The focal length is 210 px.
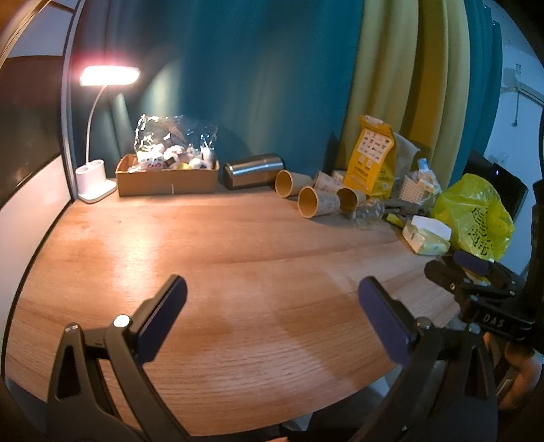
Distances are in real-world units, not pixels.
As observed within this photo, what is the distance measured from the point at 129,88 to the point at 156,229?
14.12 inches

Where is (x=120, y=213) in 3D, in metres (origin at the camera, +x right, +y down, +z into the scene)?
(-0.320, -0.016, 0.361)

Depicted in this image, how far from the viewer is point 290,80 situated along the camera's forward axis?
1.617ft

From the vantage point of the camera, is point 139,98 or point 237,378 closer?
point 237,378

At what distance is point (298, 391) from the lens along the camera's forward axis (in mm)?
172

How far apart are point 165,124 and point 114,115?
0.147 metres

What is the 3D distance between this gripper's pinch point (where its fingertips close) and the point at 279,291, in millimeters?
178

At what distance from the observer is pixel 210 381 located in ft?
0.546

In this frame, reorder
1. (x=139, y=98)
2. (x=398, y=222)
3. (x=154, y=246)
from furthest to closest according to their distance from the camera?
(x=398, y=222) → (x=139, y=98) → (x=154, y=246)

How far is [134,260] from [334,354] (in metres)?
0.320

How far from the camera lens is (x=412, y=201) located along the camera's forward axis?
0.538 meters

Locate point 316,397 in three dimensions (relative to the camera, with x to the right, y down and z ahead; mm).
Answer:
(51, 196, 167)

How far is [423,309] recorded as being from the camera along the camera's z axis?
0.938 feet

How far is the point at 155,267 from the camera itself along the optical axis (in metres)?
0.279

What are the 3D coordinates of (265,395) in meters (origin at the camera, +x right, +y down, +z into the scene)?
(-0.006, 0.185, 0.165)

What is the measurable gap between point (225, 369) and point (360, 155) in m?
0.640

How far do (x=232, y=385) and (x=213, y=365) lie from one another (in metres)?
0.031

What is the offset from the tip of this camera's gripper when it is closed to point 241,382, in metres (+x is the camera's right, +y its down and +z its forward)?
(-0.031, 0.138, 0.043)

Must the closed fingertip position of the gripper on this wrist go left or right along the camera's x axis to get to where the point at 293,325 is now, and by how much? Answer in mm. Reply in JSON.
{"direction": "right", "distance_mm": 30}

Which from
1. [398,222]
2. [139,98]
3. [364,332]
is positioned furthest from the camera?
[398,222]

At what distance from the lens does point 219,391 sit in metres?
0.159

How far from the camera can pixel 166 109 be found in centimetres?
42.8

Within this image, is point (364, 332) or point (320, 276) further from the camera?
point (320, 276)

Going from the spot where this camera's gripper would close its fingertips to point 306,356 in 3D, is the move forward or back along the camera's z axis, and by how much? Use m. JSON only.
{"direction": "forward", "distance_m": 0.082}

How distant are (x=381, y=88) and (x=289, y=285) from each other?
27.23 inches

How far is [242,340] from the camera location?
219 millimetres
